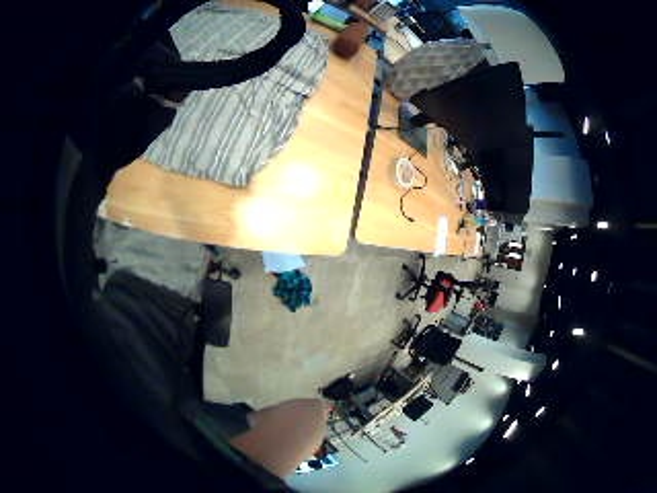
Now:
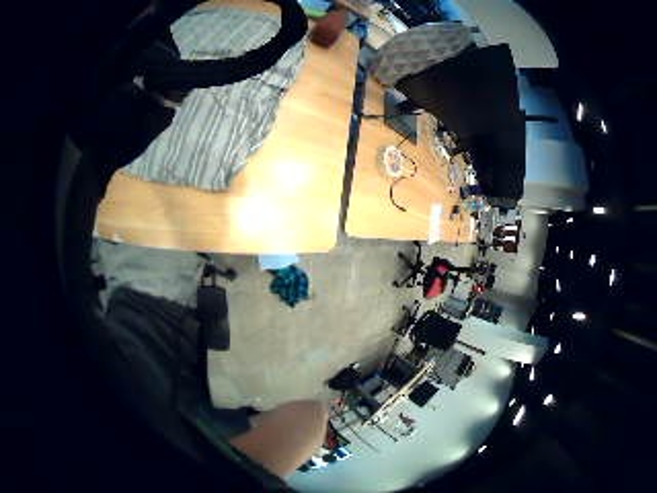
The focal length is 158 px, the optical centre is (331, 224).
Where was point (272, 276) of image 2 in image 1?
[275, 279]
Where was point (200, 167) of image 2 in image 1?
[222, 162]
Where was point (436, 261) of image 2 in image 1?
[440, 276]
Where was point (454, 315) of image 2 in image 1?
[455, 331]
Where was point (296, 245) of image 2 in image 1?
[307, 246]
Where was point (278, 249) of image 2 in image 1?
[289, 249]
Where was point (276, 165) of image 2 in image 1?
[294, 168]
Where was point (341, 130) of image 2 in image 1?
[357, 139]
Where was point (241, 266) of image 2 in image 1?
[245, 266]
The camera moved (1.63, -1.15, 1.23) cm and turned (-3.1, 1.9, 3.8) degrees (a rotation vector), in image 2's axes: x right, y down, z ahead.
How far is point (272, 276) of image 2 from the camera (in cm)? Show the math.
Match in image 1: (275, 279)
Lens distortion: small
With the camera's turn undone = (275, 279) rotated by (3.1, -1.9, -3.8) degrees = (274, 274)
Parallax in x = 274 - 272 = 2 px, too small to triangulate
Depth by eye ≈ 117.6 cm
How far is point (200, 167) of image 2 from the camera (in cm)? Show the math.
Match in image 1: (222, 162)
Lens distortion: too large to triangulate
Depth by eye ≈ 22.6 cm
